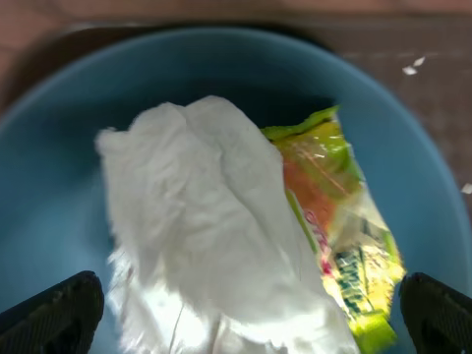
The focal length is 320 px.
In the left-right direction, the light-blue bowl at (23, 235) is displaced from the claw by 8.8 cm left.
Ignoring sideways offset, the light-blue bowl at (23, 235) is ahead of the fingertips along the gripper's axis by 3.0 cm.
